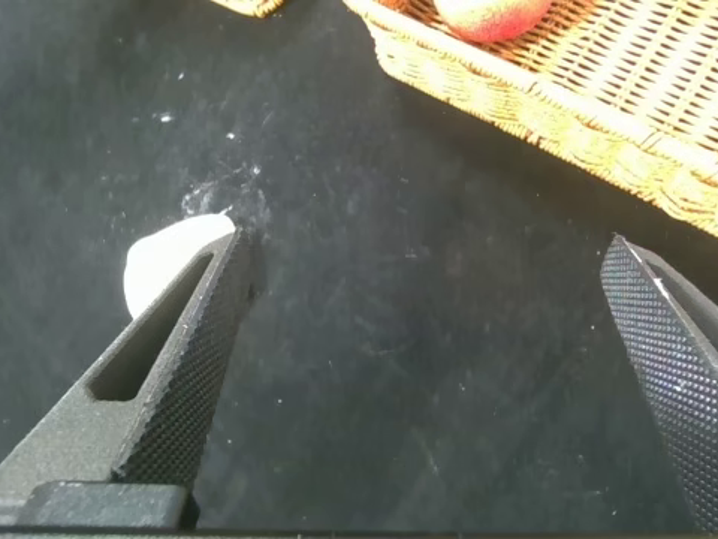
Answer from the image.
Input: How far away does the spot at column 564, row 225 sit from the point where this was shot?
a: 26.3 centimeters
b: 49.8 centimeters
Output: a
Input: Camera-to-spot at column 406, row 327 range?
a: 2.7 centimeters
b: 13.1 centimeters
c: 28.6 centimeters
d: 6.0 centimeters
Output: c
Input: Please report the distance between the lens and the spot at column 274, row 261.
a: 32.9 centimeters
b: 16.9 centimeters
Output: a
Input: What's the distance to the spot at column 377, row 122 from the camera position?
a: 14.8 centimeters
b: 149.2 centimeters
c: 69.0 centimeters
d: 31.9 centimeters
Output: d
